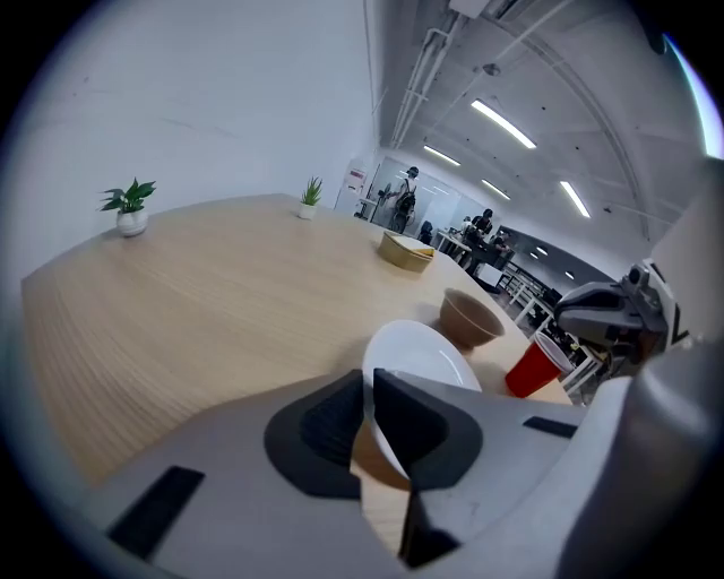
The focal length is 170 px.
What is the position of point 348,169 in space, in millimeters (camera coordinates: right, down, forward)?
(-265, -1780, 2255)

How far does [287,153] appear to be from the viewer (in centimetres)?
72.7

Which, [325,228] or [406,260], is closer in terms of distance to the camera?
[406,260]

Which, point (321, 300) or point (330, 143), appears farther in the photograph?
point (330, 143)

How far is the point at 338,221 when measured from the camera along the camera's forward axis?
0.631 m

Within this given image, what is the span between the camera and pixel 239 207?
409 mm

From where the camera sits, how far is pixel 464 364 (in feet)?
0.554

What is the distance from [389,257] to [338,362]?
34.9cm

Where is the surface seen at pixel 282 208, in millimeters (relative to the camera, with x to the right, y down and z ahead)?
(-295, -277, 532)

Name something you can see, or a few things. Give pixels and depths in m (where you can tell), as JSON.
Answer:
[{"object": "red cup", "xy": [528, 368]}, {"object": "plate", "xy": [421, 352], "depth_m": 0.167}]

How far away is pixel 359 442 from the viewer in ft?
0.343

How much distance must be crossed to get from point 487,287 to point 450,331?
269.5cm

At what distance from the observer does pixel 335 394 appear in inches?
2.85

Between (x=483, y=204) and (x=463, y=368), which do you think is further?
(x=483, y=204)

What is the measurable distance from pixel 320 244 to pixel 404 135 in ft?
17.664

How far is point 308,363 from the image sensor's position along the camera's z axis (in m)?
0.138

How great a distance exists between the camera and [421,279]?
1.366 ft
